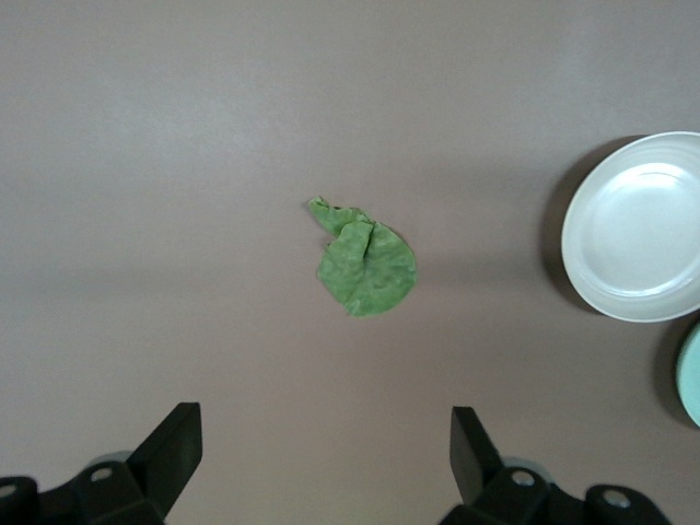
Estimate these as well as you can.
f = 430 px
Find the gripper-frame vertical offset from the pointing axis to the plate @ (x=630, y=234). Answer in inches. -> Up by 2.8 in
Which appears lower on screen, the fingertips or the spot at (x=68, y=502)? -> The spot at (x=68, y=502)
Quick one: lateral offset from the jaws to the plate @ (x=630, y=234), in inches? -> Right by 12.0 in
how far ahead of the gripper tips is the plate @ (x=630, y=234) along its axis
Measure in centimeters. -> Approx. 29.2 cm
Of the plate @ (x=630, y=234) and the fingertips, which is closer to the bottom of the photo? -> The fingertips
